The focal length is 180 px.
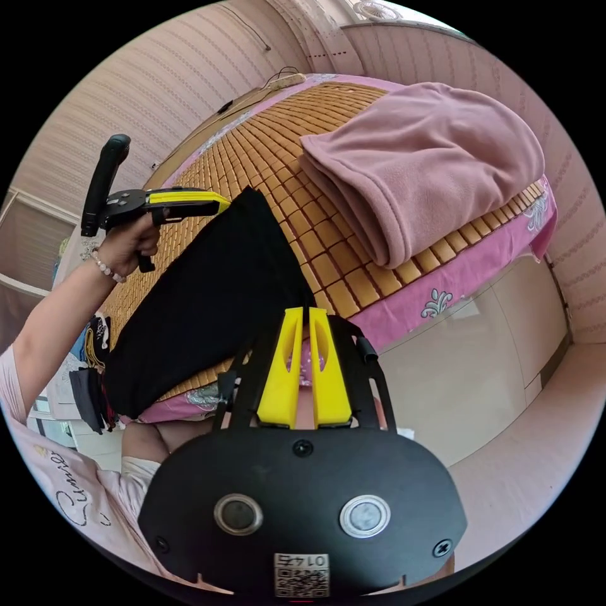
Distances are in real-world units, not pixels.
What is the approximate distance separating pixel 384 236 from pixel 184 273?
12.18 inches

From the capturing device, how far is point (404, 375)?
53.3 cm

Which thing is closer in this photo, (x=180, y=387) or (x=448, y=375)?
(x=180, y=387)

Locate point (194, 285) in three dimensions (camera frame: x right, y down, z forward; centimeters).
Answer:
(-16.9, -3.6, 25.0)

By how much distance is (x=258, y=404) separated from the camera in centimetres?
6.1

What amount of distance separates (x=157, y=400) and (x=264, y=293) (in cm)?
33.8

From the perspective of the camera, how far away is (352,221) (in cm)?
16.0

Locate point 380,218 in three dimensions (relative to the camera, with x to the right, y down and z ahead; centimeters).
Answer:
(5.3, -6.0, 10.2)

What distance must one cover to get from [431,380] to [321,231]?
62.8cm

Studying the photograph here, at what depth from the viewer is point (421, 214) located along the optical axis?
0.335 feet

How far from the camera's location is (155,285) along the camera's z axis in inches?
12.25

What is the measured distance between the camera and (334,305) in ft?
0.539

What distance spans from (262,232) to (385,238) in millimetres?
158

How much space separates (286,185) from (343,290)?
181 mm

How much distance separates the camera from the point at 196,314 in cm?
23.7

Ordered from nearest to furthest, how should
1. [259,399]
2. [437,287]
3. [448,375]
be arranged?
[259,399], [437,287], [448,375]

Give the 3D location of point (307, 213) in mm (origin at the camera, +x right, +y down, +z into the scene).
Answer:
(7, -114, 195)

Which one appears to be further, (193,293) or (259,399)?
(193,293)

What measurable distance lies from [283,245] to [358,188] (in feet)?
0.375

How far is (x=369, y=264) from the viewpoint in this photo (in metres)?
0.156

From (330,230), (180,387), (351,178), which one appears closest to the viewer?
(351,178)

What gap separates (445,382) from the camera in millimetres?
467

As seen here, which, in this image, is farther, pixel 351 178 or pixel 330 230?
pixel 330 230
